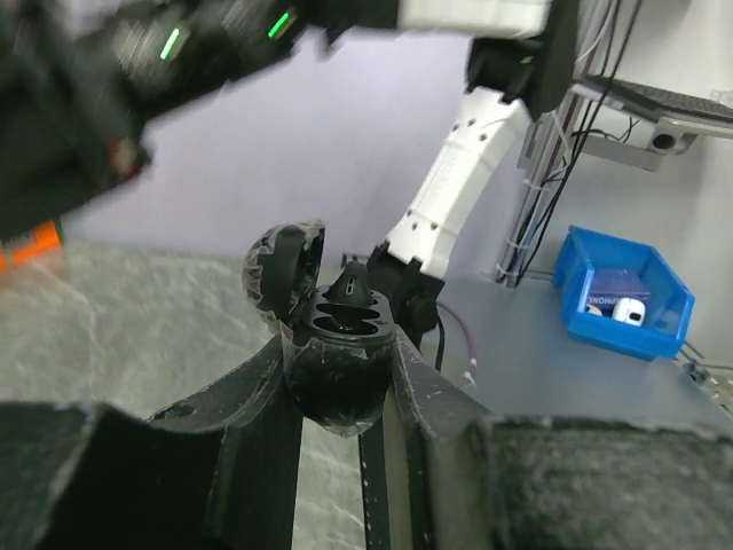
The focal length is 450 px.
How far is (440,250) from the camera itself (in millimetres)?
468

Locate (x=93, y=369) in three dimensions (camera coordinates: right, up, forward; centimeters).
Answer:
(-29.3, -9.9, 47.8)

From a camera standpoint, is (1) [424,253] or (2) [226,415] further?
(1) [424,253]

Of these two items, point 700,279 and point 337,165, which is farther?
point 700,279

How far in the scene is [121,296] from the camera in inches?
23.70

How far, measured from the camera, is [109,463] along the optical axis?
0.037 m

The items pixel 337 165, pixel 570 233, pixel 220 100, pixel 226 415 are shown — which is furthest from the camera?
pixel 570 233

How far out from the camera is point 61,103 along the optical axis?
0.213 meters

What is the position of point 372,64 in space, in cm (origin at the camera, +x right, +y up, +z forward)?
(1.1, 31.6, 66.1)

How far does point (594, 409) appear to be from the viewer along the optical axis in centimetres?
55.3

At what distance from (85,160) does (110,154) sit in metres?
0.014

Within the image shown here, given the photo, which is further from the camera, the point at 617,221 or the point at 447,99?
the point at 617,221

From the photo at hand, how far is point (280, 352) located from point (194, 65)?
0.642ft

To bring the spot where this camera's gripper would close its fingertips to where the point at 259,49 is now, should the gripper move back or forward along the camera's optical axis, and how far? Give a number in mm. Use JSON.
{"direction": "forward", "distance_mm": 102}

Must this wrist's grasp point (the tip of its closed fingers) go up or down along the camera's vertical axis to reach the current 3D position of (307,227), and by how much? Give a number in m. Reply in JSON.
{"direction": "up", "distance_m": 0.030}

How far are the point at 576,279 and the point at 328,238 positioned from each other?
41.2 centimetres

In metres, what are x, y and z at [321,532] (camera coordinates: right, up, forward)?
(-0.036, -0.209, 0.366)

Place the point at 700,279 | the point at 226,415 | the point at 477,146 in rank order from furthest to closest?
the point at 700,279, the point at 477,146, the point at 226,415

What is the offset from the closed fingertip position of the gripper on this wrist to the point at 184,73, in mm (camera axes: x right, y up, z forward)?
(-91, 127, 89)

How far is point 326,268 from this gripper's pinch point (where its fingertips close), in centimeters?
63.3

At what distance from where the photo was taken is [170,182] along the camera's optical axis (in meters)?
0.722

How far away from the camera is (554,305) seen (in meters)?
0.778

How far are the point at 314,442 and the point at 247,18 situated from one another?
365 millimetres

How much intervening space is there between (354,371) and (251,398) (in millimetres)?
30

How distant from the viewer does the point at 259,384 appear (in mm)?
91

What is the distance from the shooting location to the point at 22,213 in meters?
0.225

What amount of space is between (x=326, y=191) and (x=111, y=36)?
0.532 meters
